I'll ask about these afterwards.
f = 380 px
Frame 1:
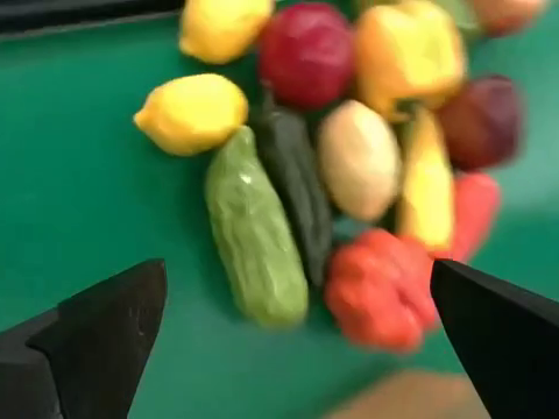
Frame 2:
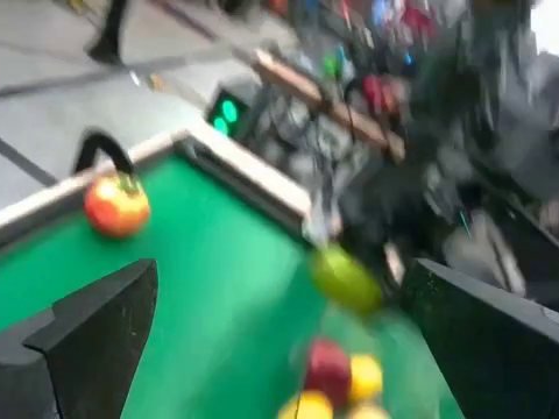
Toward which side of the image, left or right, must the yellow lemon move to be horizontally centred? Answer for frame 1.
right
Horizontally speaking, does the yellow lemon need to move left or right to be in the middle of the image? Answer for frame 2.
left
